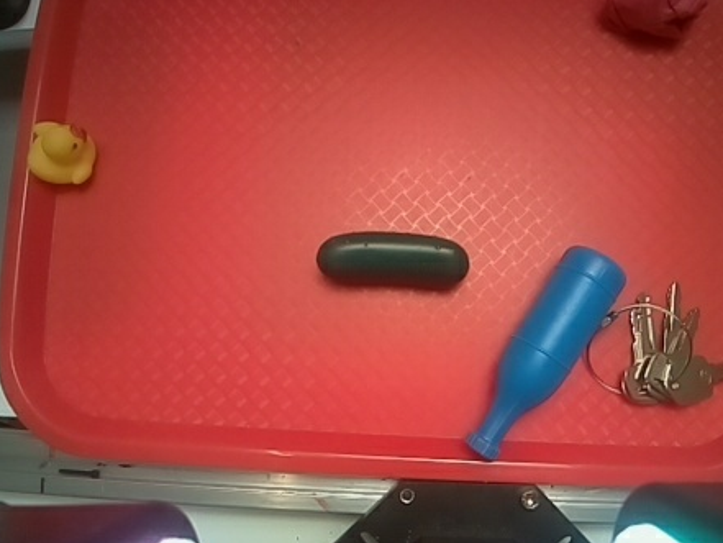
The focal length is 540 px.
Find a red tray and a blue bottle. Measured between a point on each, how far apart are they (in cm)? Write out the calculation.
Red tray: at (387, 33), depth ≈ 29.1 cm
Blue bottle: at (545, 350), depth ≈ 24.9 cm
Difference in the image plane ≈ 18.7 cm
Depth difference = 29.1 − 24.9 = 4.2 cm
Straight-line distance = √(difference in the image plane² + depth difference²) = √(18.7² + 4.2²) = 19.2 cm
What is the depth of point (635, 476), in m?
0.260
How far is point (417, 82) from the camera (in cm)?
28.9
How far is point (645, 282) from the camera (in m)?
0.278
